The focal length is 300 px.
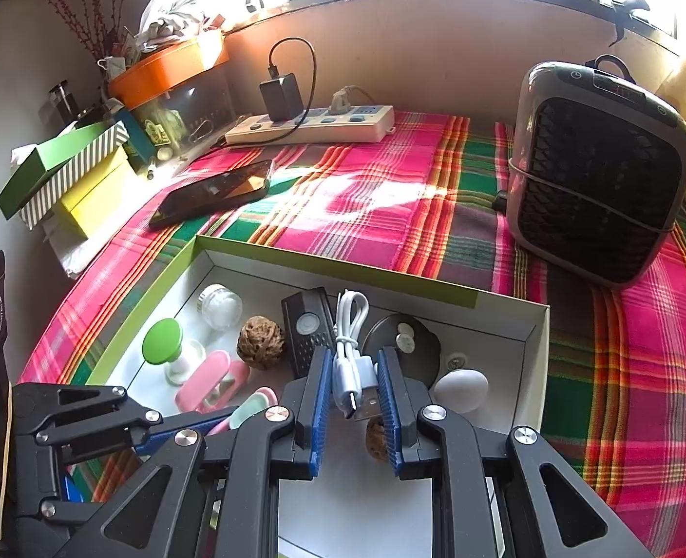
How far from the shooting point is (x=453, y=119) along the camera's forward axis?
1.169ft

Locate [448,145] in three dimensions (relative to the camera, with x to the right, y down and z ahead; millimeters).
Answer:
(121, -155, 307)

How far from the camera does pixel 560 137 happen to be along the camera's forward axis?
0.116 metres

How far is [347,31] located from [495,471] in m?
0.540

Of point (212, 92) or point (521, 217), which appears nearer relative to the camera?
point (521, 217)

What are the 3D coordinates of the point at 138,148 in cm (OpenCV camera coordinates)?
(-44.3, -28.1, 49.1)

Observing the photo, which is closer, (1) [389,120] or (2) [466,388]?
(2) [466,388]

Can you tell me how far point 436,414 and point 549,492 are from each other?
0.135 feet

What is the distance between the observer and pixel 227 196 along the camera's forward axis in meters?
0.292

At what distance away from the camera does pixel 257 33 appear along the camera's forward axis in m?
0.414

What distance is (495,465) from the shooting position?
61 mm

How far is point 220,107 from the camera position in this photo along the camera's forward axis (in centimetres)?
51.8

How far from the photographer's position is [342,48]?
0.387 meters

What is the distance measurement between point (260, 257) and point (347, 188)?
12.0cm

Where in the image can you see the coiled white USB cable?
(349, 368)

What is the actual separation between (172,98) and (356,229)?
47.3 centimetres

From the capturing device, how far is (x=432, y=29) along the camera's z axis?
30.4cm
